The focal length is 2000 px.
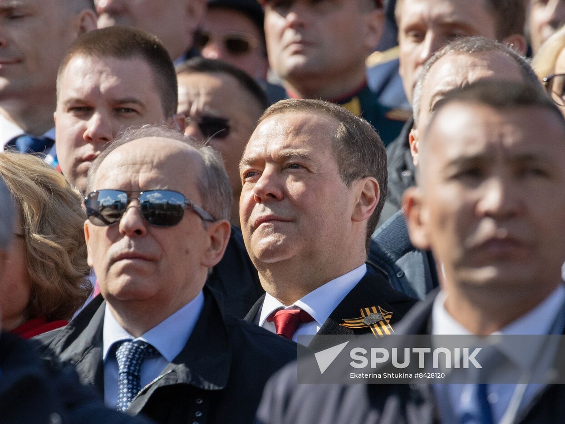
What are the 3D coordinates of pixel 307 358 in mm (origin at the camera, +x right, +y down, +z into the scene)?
(82, 476, 6477)

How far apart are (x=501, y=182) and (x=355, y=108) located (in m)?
8.50

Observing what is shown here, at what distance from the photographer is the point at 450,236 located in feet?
16.6

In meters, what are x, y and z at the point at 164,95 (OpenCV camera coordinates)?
(-0.66, -0.65, 11.11)

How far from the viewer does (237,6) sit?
50.0 ft

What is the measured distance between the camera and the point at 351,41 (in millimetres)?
13478

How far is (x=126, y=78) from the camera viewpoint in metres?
10.8

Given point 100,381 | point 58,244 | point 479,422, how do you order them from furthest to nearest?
point 58,244 > point 100,381 > point 479,422

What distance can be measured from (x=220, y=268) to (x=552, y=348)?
5.17 metres

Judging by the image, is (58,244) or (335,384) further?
(58,244)

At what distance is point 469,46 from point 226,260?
1.66 metres

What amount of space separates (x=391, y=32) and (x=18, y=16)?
466 cm

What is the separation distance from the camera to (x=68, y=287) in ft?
29.6

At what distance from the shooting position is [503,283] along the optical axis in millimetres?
4975

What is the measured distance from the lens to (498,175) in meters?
5.00

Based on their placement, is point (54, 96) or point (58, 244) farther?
point (54, 96)

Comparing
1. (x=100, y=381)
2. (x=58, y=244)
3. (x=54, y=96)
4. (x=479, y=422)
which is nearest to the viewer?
(x=479, y=422)

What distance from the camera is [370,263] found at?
31.8 feet

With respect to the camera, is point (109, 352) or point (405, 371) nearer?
point (405, 371)

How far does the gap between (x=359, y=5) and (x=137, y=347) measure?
6.19 m

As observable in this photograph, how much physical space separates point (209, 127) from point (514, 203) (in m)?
7.13

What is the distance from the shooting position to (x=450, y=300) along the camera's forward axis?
533 centimetres

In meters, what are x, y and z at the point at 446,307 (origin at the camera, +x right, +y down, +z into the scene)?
(0.44, 0.26, 5.39)
